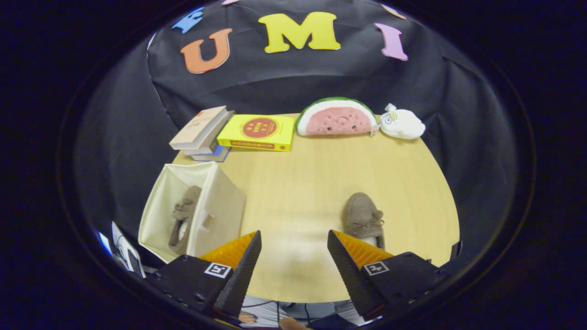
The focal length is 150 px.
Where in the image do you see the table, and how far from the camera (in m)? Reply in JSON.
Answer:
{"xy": [293, 183], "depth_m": 0.410}

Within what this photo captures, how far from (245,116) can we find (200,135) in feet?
0.70

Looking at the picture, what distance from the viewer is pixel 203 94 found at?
0.63 m

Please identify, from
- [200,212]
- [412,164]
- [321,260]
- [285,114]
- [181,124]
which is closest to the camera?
[200,212]

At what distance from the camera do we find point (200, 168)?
27.0 cm

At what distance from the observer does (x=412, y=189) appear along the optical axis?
0.35 meters

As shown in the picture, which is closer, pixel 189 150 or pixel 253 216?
pixel 253 216

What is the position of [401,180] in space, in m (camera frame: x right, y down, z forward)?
(0.326, 0.047, 0.380)

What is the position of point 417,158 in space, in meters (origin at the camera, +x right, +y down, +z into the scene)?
(0.462, -0.038, 0.432)

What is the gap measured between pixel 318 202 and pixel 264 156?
256 mm

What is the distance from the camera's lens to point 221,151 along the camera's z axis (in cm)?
49.8

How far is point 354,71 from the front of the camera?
543 millimetres

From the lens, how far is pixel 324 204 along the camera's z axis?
0.36 metres

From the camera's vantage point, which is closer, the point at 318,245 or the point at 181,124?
the point at 318,245

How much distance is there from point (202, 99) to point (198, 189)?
0.71 metres

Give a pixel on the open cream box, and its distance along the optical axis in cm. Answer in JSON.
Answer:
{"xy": [220, 211], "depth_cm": 25.1}

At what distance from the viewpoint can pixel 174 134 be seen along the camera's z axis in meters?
0.75

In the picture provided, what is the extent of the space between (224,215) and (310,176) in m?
0.26

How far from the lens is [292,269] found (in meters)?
0.24
